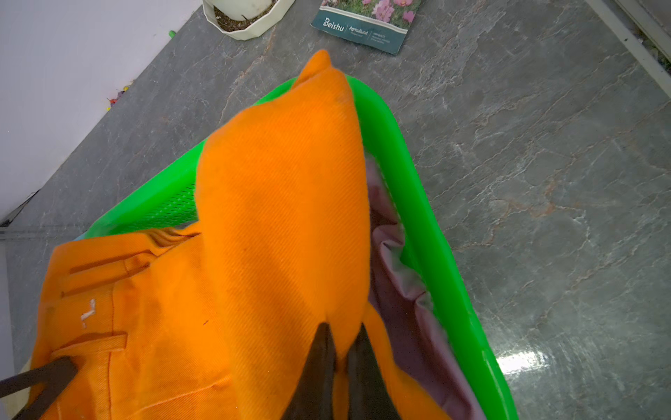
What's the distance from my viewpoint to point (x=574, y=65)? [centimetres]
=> 18.6 cm.
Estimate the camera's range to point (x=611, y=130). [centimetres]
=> Looks like 17.5 cm.
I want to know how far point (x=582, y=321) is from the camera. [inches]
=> I'd say 6.8 in.
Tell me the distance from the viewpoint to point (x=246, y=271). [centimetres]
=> I'd say 9.0 cm.
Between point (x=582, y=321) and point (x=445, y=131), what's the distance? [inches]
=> Around 6.7 in.
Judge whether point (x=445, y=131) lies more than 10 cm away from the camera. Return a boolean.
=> True
